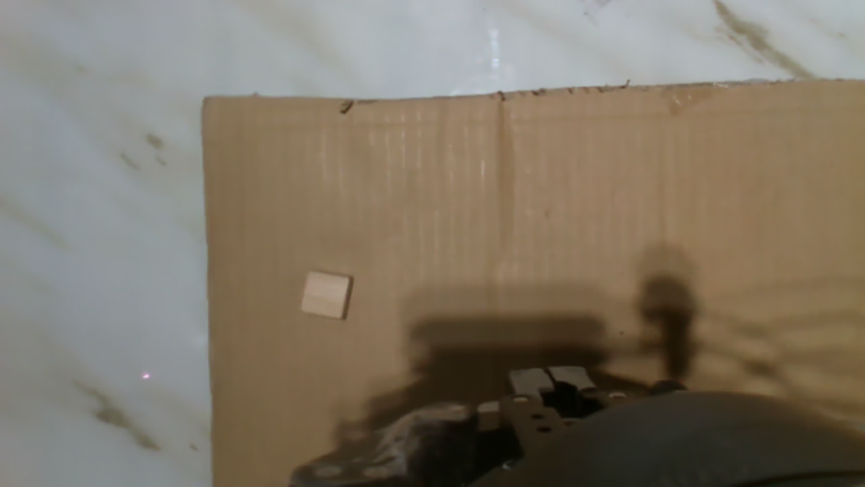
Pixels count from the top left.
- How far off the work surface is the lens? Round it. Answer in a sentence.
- The camera is at 31 centimetres.
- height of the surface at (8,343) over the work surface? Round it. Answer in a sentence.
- It's 0 centimetres up.
